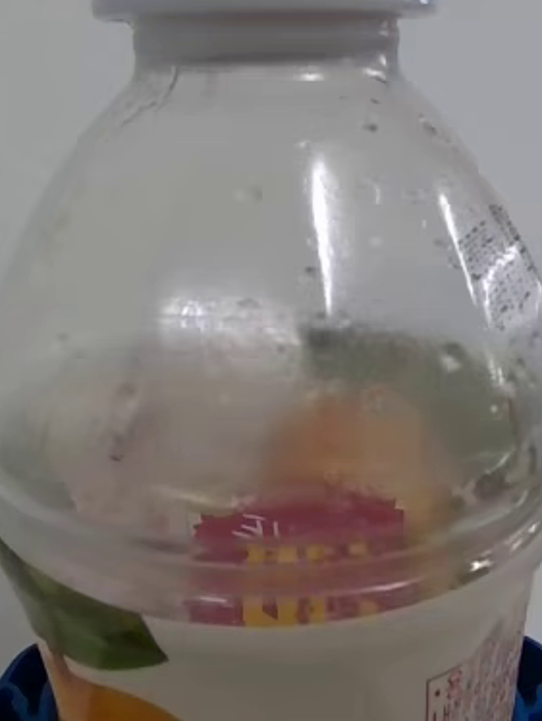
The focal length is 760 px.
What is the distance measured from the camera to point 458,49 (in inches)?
9.68

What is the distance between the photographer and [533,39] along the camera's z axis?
0.270m

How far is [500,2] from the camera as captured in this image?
25.2 centimetres

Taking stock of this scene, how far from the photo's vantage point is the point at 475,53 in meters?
0.252
